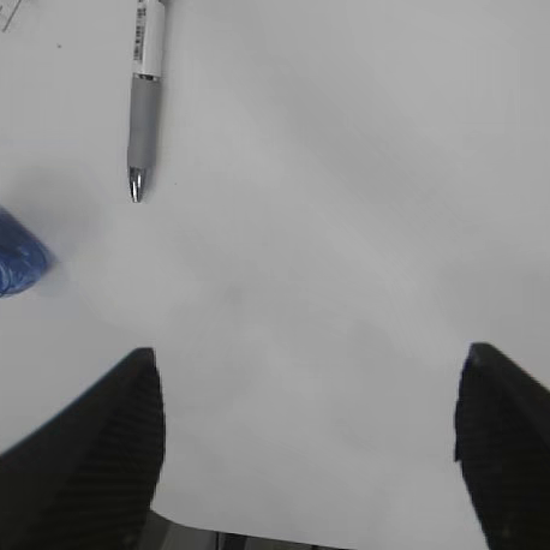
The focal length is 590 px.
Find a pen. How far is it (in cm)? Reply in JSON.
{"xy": [145, 123], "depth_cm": 25.9}
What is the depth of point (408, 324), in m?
0.288
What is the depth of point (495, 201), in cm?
27.6
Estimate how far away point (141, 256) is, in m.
0.280
